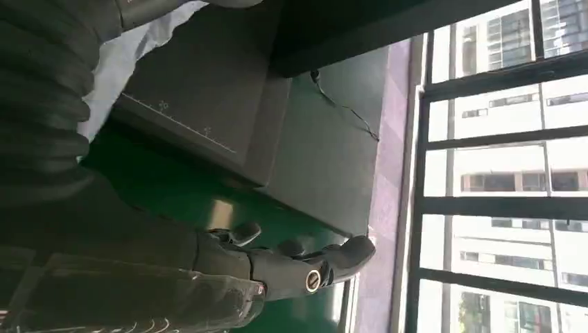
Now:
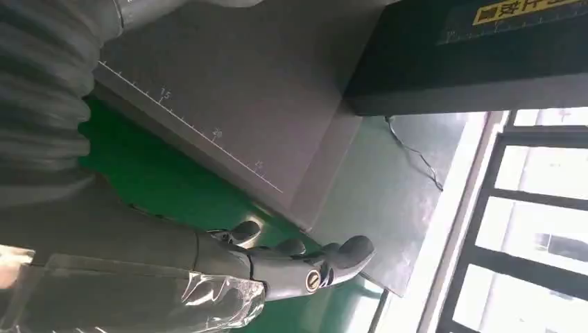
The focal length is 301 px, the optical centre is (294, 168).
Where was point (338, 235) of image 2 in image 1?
[295, 190]
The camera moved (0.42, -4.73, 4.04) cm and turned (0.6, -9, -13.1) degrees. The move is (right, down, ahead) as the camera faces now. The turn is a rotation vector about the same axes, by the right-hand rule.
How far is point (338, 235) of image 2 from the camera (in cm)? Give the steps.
Match in image 1: (295, 190)
Lens distortion: small
Corrected for the turn = (295, 190) rotated by (-0.6, 9, 13.1) degrees = (337, 199)
Parallax in y = 199 - 235 = -36 px
Pixels from centre = 199 - 168 = 31 px
Depth = (focal length * move down - pixels from centre * move ahead) / parallax = (301 * (-4.73) - 31 * 4.04) / (-36) = (-1423.73 - 125.24) / (-36) = -1548.97 / (-36) = 43.0 cm
